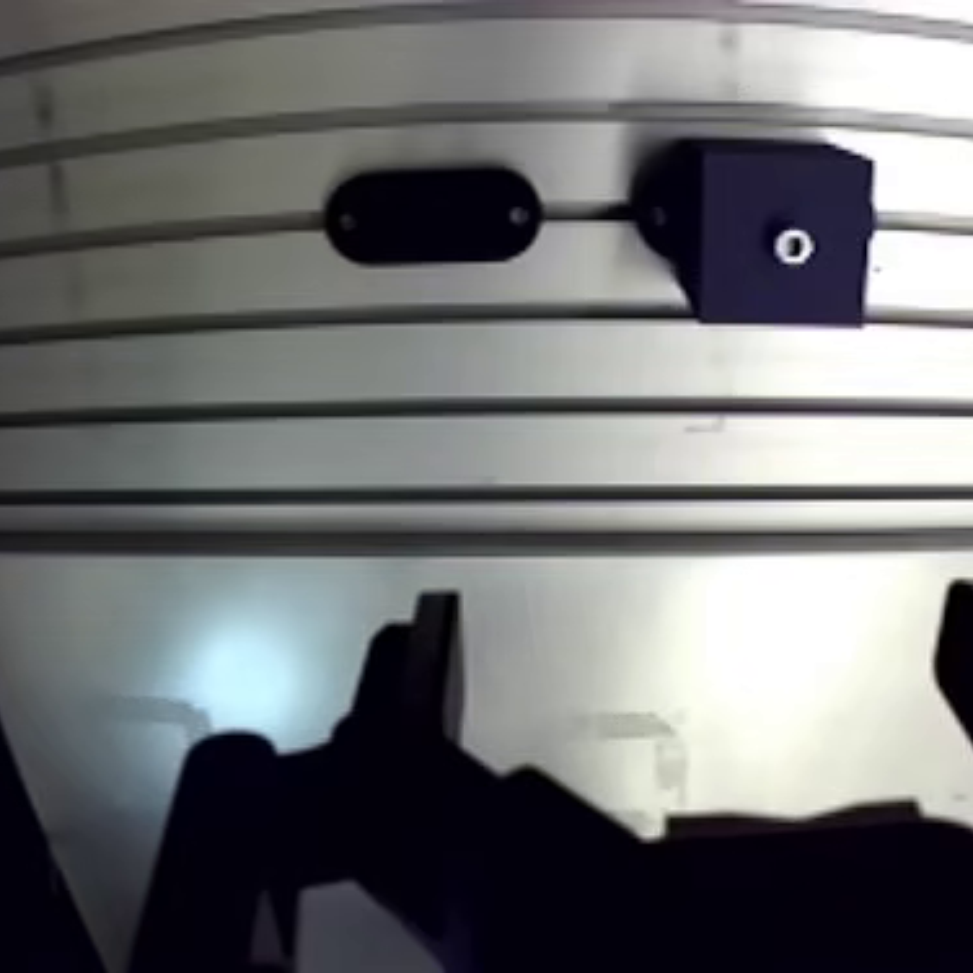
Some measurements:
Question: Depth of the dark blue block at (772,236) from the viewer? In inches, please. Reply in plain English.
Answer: The distance from the camera to the dark blue block at (772,236) is 15.7 in.

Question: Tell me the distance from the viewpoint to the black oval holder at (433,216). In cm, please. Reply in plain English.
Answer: From where the picture was taken, the black oval holder at (433,216) is about 45.1 cm away.

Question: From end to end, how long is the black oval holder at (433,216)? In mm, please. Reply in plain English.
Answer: The true length of the black oval holder at (433,216), not its pixel size, is 106 mm.

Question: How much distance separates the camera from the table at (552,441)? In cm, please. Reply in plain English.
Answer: In this image, the depth of the table at (552,441) is roughly 51.9 cm.

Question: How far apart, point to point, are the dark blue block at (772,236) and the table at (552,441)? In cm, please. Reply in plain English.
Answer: The dark blue block at (772,236) and the table at (552,441) are 17.0 cm apart.

